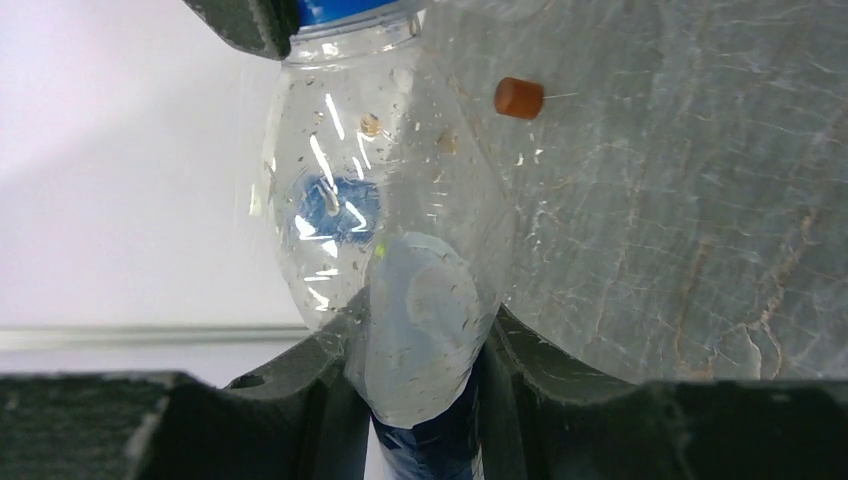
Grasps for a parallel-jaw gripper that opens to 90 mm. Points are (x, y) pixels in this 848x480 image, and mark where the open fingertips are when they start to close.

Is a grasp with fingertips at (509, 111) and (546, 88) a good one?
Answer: Yes

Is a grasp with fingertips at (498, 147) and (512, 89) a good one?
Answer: No

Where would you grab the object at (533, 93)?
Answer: [[518, 131], [535, 68]]

